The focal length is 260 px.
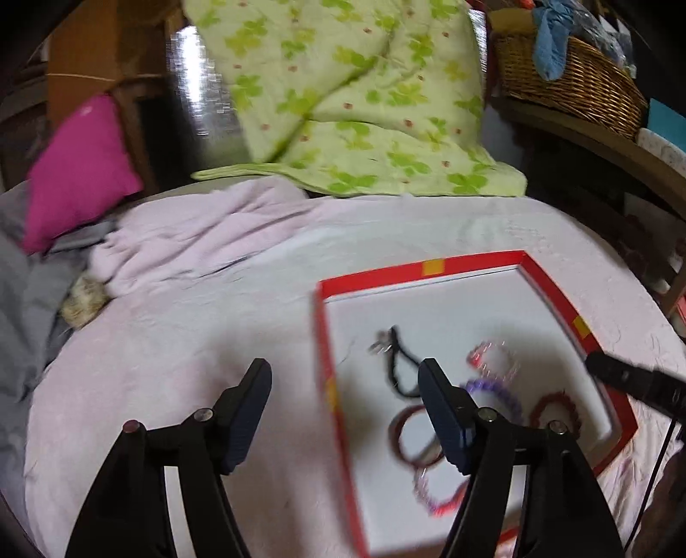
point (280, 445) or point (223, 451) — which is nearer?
point (223, 451)

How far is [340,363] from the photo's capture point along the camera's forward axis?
0.732 ft

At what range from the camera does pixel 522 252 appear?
0.913 feet

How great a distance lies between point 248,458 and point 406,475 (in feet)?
0.40

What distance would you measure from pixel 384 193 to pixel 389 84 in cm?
39.7

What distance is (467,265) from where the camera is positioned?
282mm

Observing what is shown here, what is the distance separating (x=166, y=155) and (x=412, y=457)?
3.162ft

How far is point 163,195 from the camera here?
0.48 m

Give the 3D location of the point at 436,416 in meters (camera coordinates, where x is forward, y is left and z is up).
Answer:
(0.087, -0.035, -0.046)

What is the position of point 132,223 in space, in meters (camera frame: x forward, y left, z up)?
(0.397, 0.431, 0.145)

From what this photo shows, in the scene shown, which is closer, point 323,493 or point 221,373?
point 323,493

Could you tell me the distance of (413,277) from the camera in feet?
0.92

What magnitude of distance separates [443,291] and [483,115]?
0.84m

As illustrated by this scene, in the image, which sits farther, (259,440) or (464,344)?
(464,344)

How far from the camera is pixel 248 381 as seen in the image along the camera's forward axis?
0.306 feet

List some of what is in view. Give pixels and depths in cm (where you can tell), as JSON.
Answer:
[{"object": "red-rimmed tray", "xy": [471, 263], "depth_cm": 28.1}, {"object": "dark red bangle", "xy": [411, 437]}, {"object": "purple bracelet", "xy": [492, 386]}, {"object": "clear pink bracelet", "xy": [492, 353]}, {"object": "dark red bead bracelet", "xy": [553, 407]}, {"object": "pink bedspread", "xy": [171, 343], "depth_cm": 26.1}]

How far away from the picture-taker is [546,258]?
1.054 feet

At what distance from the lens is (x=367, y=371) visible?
216mm
